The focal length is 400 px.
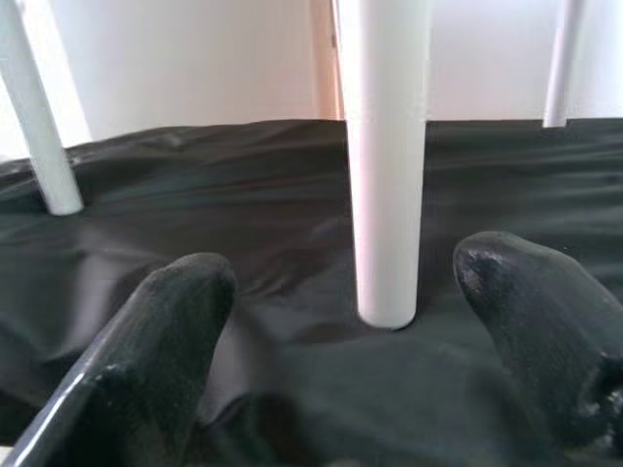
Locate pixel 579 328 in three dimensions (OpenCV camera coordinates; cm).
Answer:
(4.2, 1.5, 6.2)

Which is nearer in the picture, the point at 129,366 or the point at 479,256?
the point at 129,366

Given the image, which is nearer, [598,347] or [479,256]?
[598,347]

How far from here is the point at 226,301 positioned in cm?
9.6

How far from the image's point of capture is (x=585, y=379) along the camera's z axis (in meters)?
0.061

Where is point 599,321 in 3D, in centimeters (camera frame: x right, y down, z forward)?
(4.4, 1.3, 6.1)

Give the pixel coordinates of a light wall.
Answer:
(196, 56)

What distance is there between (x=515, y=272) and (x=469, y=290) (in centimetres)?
2.1

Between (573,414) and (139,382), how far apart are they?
0.220 feet

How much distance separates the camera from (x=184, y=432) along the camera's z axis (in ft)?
0.243

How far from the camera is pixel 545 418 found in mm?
67

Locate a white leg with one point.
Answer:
(383, 145)

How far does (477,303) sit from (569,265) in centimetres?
2.5

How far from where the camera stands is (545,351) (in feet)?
0.227

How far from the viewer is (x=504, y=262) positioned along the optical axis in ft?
0.262

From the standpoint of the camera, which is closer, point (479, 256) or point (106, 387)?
point (106, 387)

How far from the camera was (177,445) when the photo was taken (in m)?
0.072

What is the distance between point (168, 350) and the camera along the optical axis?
66 millimetres
